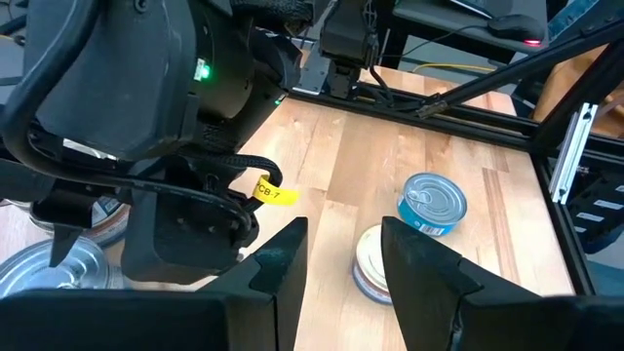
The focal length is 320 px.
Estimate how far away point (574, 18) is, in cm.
106.1
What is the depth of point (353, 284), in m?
0.363
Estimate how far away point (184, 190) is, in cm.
17.3
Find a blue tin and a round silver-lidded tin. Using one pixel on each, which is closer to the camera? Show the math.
Blue tin: at (432, 199), depth ~ 42.0 cm
Round silver-lidded tin: at (85, 272), depth ~ 23.7 cm
Comparison: 23.7 < 42.0
Closer: round silver-lidded tin
